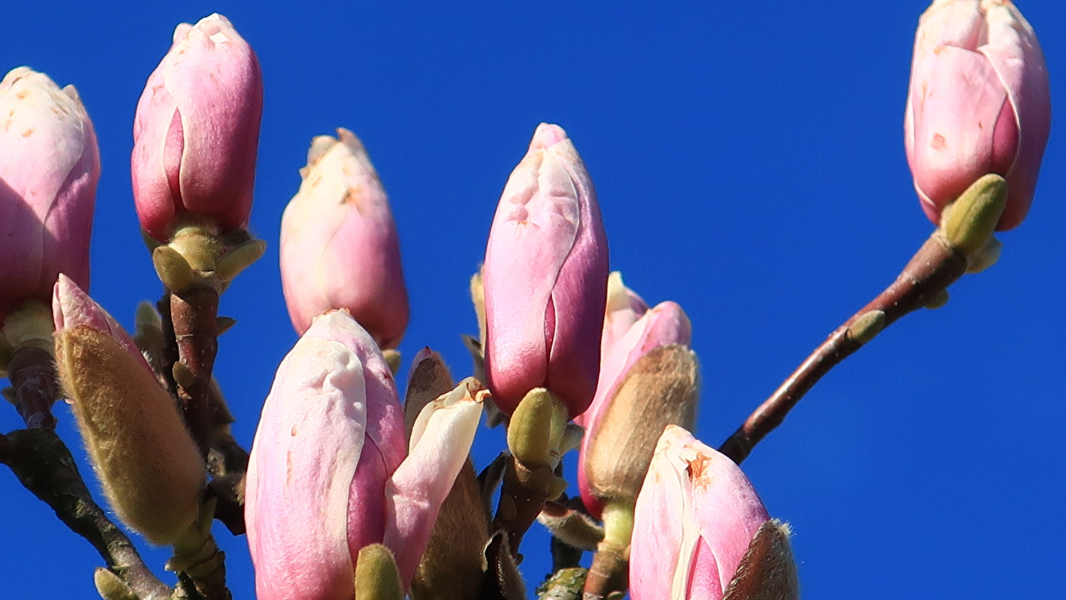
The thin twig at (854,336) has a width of 0.2in.
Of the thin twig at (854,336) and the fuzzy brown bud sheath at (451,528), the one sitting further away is the thin twig.
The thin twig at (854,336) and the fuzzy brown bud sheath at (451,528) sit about 5.2in from each other.
